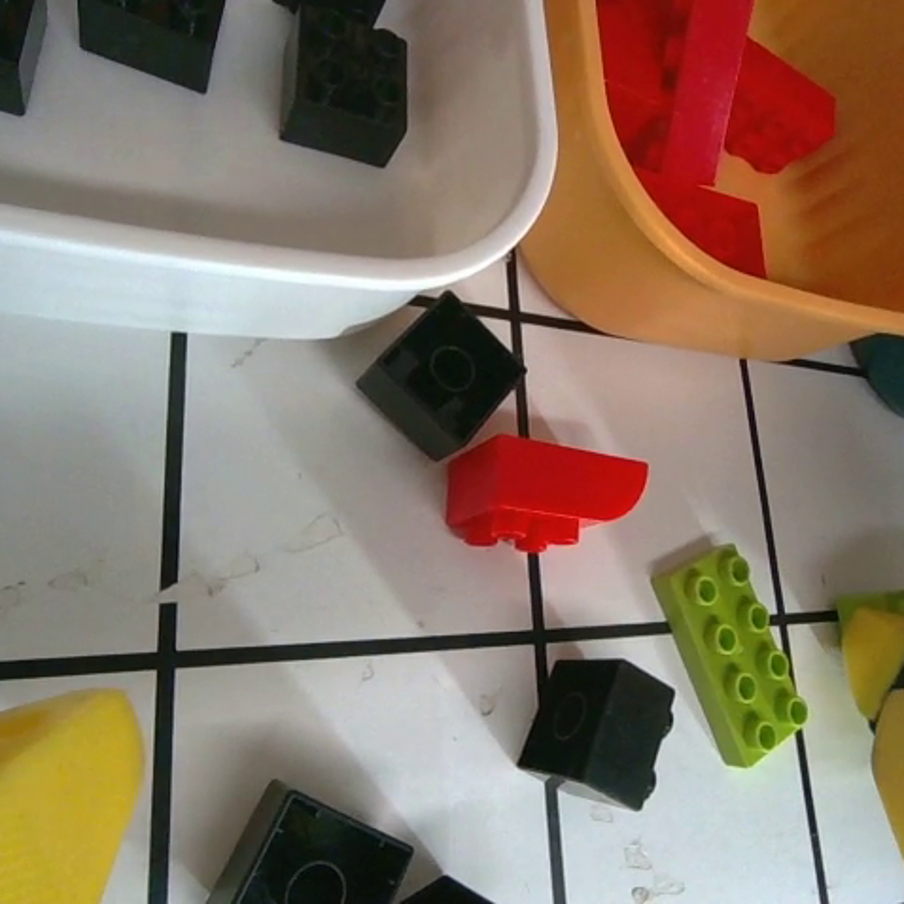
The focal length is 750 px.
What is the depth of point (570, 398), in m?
0.24
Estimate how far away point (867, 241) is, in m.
0.29
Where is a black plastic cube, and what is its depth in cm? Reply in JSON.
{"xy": [604, 719], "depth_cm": 18.4}
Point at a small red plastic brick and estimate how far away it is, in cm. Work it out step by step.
Position in the image: (528, 492)
Edge pixels: (448, 485), (632, 507)
Span in the image = sqrt((632 - 448)**2 + (507 - 485)**2) = 185 px
Actual span ~ 5.1 cm
Depth = focal length * actual span / span in the image = 750 * 5.1 / 185 = 20.7 cm
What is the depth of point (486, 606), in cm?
21.1
